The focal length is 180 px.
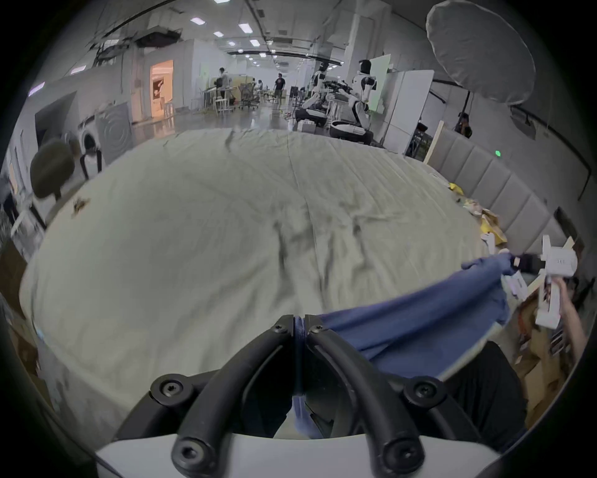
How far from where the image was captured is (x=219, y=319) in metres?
0.192

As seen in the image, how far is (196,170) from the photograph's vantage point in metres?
0.432

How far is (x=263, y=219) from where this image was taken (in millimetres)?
327

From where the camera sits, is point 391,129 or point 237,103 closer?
point 391,129

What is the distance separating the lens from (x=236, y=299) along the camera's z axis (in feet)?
0.707

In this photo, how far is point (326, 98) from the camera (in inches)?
118.07

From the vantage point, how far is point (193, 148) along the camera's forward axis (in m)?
0.552

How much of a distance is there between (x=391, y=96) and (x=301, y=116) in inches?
77.49

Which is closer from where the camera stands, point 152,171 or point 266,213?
point 266,213

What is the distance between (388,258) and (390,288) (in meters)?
0.069

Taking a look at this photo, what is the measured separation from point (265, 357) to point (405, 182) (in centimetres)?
77.5

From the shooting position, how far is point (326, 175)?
50.9cm

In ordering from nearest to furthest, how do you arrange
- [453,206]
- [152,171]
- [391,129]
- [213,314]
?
1. [213,314]
2. [152,171]
3. [453,206]
4. [391,129]

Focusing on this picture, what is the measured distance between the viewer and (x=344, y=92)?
2.033m

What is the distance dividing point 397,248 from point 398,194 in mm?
285

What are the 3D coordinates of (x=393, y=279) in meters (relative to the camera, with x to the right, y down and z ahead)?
(0.166, 0.070, 0.280)

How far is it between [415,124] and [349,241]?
297.4 centimetres

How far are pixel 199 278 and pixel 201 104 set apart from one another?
280.57 inches

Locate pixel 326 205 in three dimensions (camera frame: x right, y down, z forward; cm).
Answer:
(6.2, -7.8, 39.1)

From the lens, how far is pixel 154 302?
18.3cm

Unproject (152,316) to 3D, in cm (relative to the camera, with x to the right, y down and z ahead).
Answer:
(-19.7, 10.3, 16.9)

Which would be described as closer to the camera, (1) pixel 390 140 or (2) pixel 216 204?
(2) pixel 216 204

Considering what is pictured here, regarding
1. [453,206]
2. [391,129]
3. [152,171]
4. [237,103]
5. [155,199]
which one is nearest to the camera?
[155,199]
